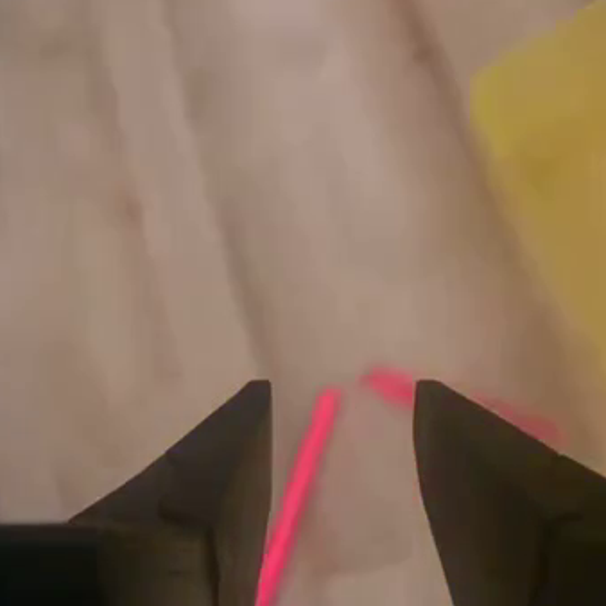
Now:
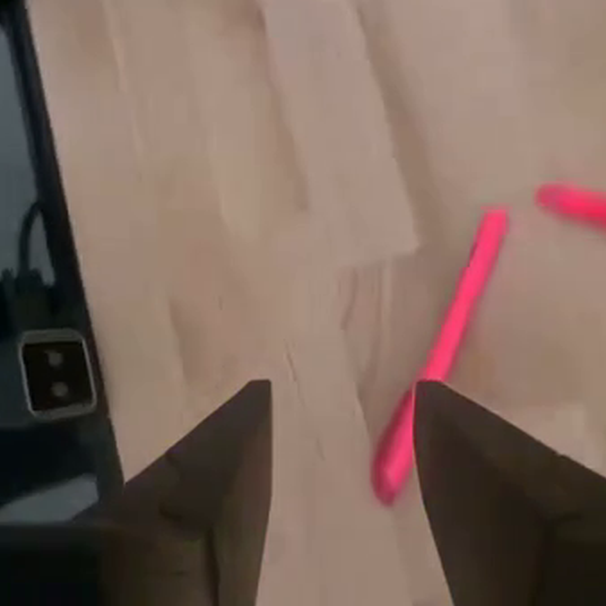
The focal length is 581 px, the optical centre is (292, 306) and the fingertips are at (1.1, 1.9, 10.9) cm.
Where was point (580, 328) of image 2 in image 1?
[399, 498]
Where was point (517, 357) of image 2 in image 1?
[348, 525]
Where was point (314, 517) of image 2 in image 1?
out of view
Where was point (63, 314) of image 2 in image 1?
out of view
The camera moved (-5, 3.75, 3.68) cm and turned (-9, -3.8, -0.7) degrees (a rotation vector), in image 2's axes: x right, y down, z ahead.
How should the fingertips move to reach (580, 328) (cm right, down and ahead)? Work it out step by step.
Match in image 1: (399, 498)
Lens distortion: small
Corrected for the turn = (399, 498) rotated by (9, 3.8, 0.7) degrees = (433, 404)
Shift in x = 433 - 580 = -147 px
Pixels from centre = 433 - 292 = 141 px
Depth = (focal length × move right - pixels from centre × move ahead) / shift = (581 × (-5) - 141 × 3.68) / (-147) = (-2905 - 518.88) / (-147) = -3423.88 / (-147) = 23.3 cm
Right of the camera = (x - centre x) × depth / focal length = (580 - 292) × 23.3 / 581 = 11.5 cm
Down from the camera = (y - centre y) × depth / focal length = (328 - 306) × 23.3 / 581 = 0.9 cm
Offset = (right, down, depth) - fingertips = (11.5, 0.9, 23.3) - (1.1, 1.9, 10.9) = (10.4, -1.0, 12.4) cm
Between the fingers? no
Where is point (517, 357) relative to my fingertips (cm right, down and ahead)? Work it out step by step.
Match in image 1: (348, 525)
Lens distortion: small
Corrected for the turn = (348, 525) rotated by (9, 3.8, 0.7) degrees = (382, 428)
Shift in x = 382 - 517 = -135 px
Pixels from centre = 382 - 292 = 90 px
Depth = (focal length × move right - pixels from centre × move ahead) / shift = (581 × (-5) - 90 × 3.68) / (-135) = (-2905 - 331.2) / (-135) = -3236.2 / (-135) = 24.0 cm
Right of the camera = (x - centre x) × depth / focal length = (517 - 292) × 24.0 / 581 = 9.3 cm
Down from the camera = (y - centre y) × depth / focal length = (357 - 306) × 24.0 / 581 = 2.1 cm
Offset = (right, down, depth) - fingertips = (9.3, 2.1, 24.0) - (1.1, 1.9, 10.9) = (8.2, 0.2, 13.1) cm
Between the fingers? no
